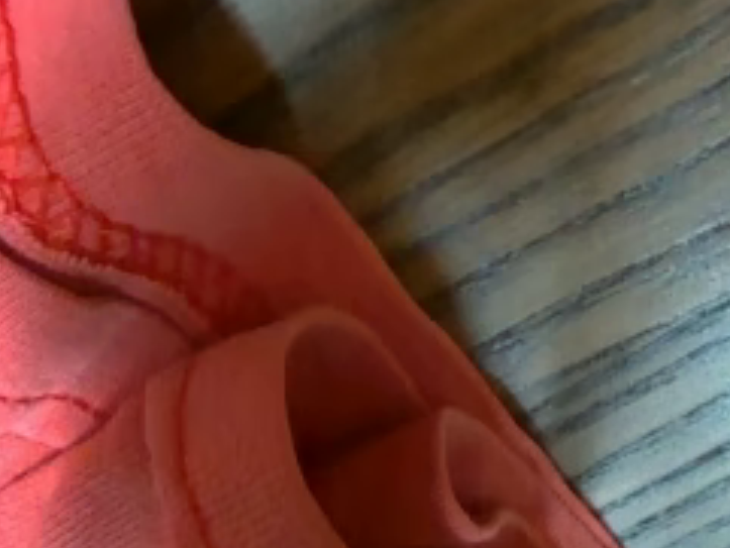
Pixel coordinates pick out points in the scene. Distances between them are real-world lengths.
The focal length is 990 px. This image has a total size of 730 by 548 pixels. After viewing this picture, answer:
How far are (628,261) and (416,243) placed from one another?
0.020 meters

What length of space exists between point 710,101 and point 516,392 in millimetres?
34

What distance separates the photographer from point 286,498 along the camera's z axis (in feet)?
0.279

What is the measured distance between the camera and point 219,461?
0.086 m

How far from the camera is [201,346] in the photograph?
95 millimetres

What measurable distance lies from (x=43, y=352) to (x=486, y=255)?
0.043 metres

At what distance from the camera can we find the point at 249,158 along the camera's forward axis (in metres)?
0.087

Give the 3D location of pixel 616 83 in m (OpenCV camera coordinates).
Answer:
(0.022, -0.017, 0.084)

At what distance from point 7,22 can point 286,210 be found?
27 millimetres

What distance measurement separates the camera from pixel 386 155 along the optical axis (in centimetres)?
8.9

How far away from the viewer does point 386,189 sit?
0.090 meters

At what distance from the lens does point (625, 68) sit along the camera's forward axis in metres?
0.083

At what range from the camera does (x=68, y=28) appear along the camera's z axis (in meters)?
0.084

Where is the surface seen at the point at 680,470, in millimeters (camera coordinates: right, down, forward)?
(34, 21, 101)

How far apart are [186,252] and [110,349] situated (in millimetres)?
13

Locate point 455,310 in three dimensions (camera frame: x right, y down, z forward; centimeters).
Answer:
(0.9, 0.4, 9.5)

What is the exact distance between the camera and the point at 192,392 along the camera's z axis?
0.088 m

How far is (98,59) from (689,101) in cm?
5.0
